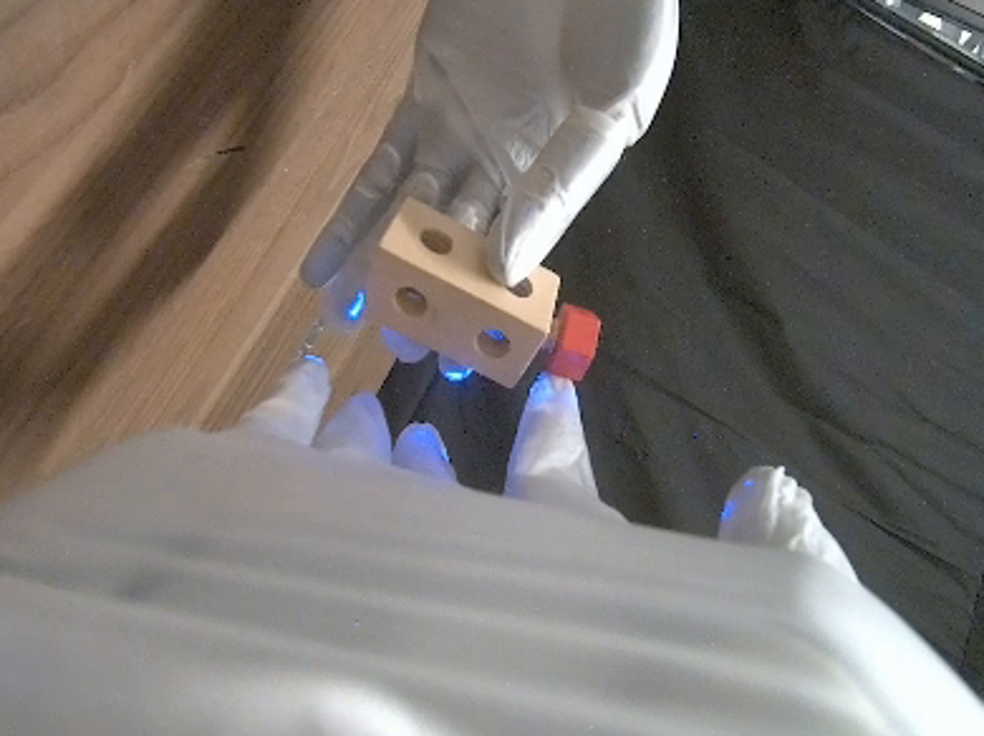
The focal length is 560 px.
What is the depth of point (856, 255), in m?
0.833
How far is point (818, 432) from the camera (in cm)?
75.9
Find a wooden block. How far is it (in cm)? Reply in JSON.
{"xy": [435, 296], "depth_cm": 20.0}
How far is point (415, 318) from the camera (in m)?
0.205
